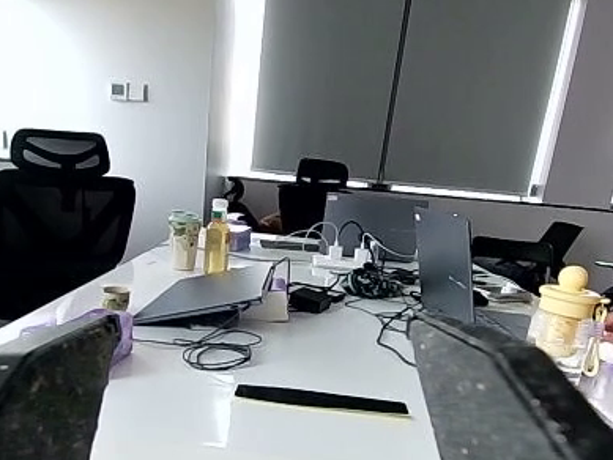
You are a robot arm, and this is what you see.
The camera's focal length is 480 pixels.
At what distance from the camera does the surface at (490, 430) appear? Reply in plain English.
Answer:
It's 6.8 cm away.
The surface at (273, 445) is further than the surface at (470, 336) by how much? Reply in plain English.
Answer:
39.7 cm more distance.
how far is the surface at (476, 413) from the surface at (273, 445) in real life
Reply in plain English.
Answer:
I get 45.2 cm.
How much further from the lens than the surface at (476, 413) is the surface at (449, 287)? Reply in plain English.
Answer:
That's about 81.8 cm.
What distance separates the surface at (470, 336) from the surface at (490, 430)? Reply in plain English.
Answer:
About 1.5 cm, straight-line.
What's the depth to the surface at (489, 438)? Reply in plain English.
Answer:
Close to 6.9 cm.
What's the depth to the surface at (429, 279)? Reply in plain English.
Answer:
Depth: 101.3 cm.
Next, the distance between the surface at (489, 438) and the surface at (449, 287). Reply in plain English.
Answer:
roughly 85.6 cm
